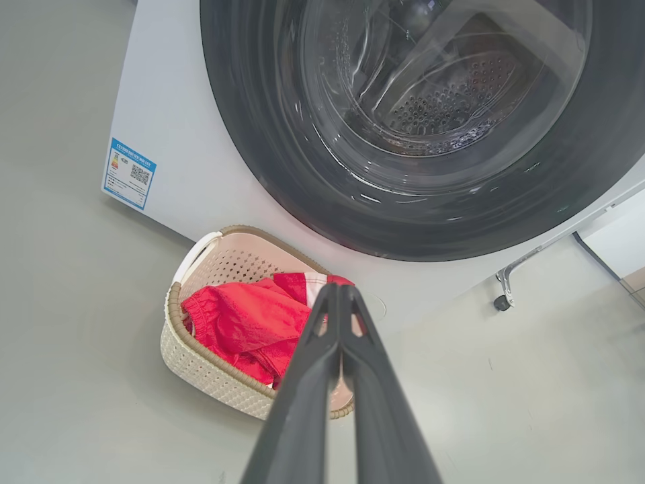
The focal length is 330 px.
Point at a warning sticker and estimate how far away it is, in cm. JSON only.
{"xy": [130, 173], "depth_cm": 47.6}
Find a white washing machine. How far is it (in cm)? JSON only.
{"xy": [407, 132], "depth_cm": 42.0}
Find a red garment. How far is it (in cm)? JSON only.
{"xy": [249, 316], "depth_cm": 40.6}
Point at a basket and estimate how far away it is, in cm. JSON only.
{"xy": [237, 256], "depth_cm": 50.1}
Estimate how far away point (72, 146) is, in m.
0.550
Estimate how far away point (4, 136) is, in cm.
48.9
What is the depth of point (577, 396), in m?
1.134
